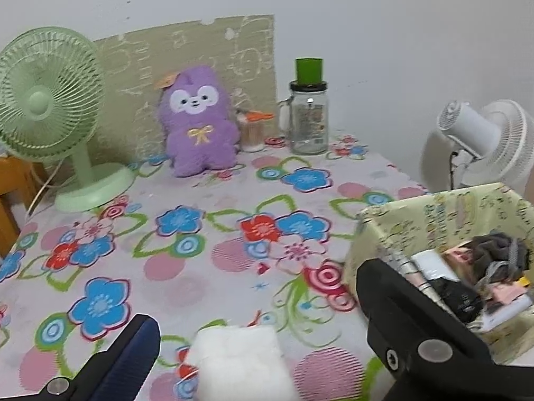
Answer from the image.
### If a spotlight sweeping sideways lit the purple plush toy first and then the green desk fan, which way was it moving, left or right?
left

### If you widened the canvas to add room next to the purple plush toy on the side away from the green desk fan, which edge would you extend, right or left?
right

